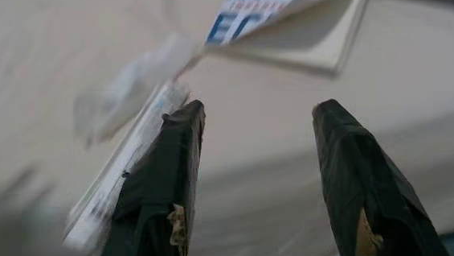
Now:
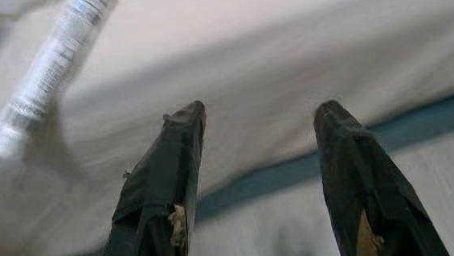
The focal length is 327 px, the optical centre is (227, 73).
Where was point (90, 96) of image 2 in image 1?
hidden
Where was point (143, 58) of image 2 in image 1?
[213, 160]
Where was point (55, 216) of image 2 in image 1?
out of view
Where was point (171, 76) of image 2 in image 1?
[236, 178]
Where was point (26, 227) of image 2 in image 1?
out of view
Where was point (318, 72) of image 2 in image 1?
hidden
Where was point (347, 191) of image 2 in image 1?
on the gripper
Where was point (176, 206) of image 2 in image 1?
on the gripper
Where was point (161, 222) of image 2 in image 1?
on the gripper
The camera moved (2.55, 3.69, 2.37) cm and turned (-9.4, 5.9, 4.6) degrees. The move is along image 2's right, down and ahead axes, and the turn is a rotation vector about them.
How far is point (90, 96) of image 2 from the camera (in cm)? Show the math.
Same point in image 1: hidden, so can't triangulate
Depth by eye: about 23.1 cm
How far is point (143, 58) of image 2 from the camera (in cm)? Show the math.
Same point in image 1: (213, 160)
Lens distortion: small
Without the rotation = (213, 160) rotated by (9.4, -5.9, -4.6) degrees = (185, 107)
Shift in y = 107 - 58 = 49 px
Pixels from centre = 107 - 73 = 34 px
Depth = (focal length * move down - pixels from centre * move ahead) / shift = (327 * 3.69 - 34 * 2.37) / 49 = (1206.63 - 80.58) / 49 = 1126.05 / 49 = 23.0 cm
